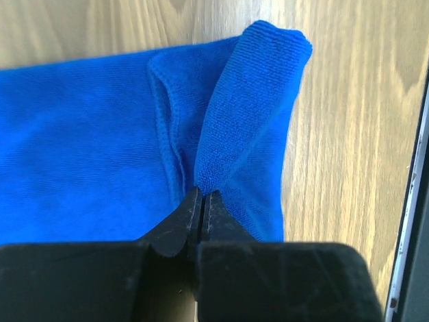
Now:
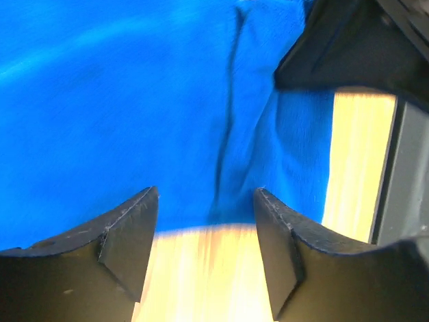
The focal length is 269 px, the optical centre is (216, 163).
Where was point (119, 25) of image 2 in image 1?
[44, 117]
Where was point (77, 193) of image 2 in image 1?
hidden
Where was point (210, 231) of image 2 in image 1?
hidden
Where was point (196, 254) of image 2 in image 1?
hidden
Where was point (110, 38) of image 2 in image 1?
[40, 131]
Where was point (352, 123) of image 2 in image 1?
[346, 142]
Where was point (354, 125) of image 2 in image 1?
[350, 143]
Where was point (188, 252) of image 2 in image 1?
hidden
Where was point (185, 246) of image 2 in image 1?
hidden
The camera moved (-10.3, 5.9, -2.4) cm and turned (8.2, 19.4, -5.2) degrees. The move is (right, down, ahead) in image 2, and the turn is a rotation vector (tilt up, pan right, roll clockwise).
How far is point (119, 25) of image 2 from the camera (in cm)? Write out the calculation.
Same point in image 1: (44, 117)
Lens distortion: small
With the camera's turn undone = (44, 117) rotated by (-8.2, -19.4, 5.2) degrees = (-115, 122)
Shift in x = -115 - 119 = -234 px
Pixels from centre = -115 - 216 = -331 px
Depth = (focal length * move right - pixels from centre * move ahead) / shift = (269 * (-10.3) - (-331) * (-2.4)) / (-234) = (-2770.7 - 794.4) / (-234) = -3565.1 / (-234) = 15.2 cm
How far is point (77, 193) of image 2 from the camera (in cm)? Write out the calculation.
Same point in image 1: hidden, so can't triangulate
Depth ≈ 15.6 cm
